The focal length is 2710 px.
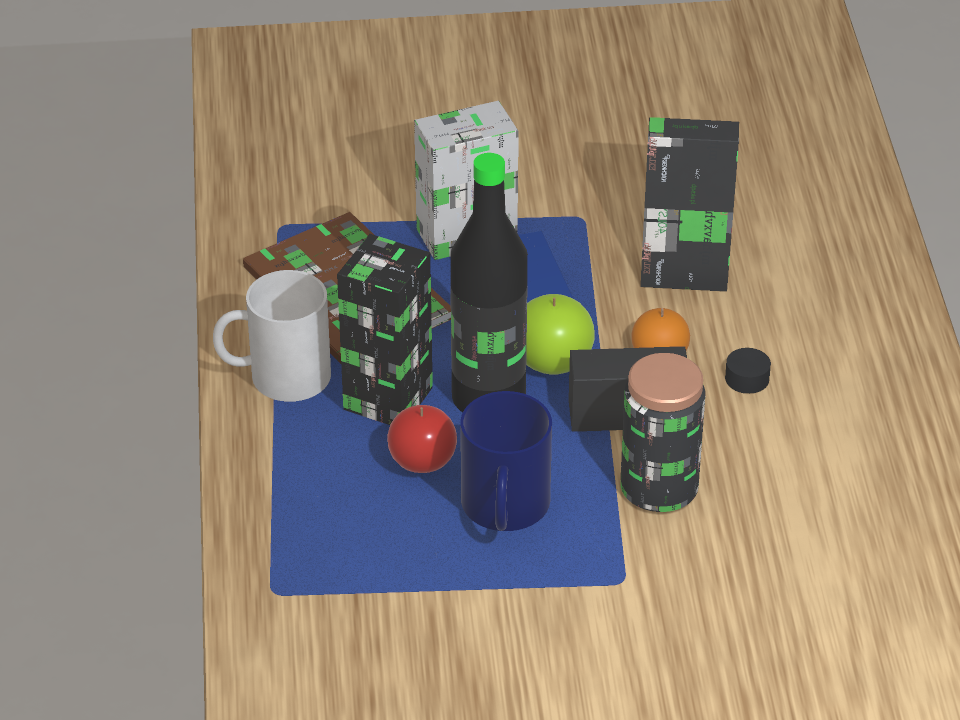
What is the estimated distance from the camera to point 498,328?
2671mm

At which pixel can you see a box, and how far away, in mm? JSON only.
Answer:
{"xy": [689, 203], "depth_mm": 2825}

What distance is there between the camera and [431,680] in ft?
8.181

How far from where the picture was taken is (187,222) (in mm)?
3952

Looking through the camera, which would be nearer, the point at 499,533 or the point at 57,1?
the point at 499,533

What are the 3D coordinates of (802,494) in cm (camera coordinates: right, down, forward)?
(31.8, 13.3, 267.3)

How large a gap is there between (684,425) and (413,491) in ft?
0.942

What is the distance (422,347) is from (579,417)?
0.173 meters

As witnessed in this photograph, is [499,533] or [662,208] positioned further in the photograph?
[662,208]

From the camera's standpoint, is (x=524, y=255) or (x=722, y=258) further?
(x=722, y=258)

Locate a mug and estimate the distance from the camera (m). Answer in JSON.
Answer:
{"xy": [506, 460], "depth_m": 2.572}

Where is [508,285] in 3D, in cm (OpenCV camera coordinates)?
(2.8, -7.3, 263.9)

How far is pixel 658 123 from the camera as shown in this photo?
2789 mm

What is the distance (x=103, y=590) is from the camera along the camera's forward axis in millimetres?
3408

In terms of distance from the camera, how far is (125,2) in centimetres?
437.0

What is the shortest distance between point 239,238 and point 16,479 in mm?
739

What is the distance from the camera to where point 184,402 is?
3.666 metres

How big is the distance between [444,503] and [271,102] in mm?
691

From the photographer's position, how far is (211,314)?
287.5 cm
